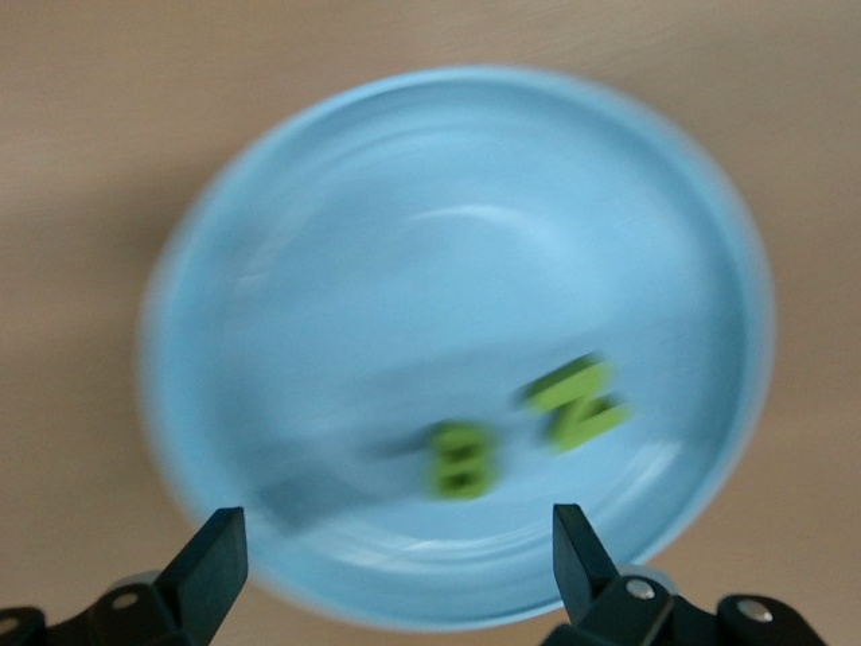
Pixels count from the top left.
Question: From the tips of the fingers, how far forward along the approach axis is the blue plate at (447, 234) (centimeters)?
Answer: 1.6 cm

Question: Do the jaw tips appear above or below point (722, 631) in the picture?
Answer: above

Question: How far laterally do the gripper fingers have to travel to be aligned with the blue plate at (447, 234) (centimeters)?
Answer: right 1.5 cm

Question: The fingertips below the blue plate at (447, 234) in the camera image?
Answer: yes

